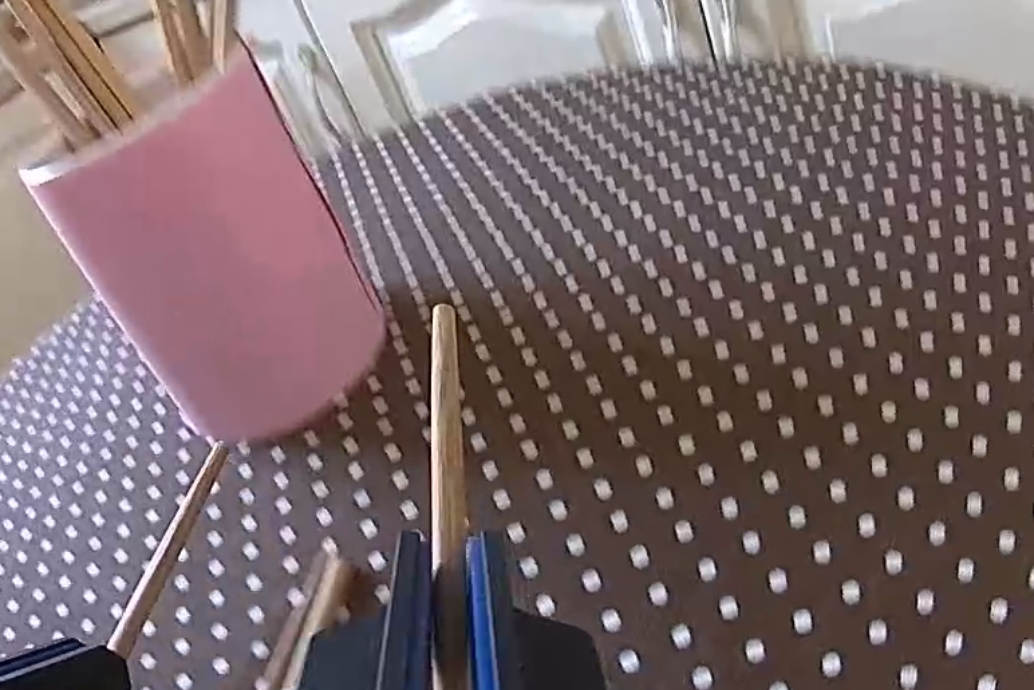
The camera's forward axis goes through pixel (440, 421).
Q: Using a camera-centered coordinate system with x right, y down, z forward, where is the pink cup, in centimeters?
A: -7.0, -3.4, 22.6
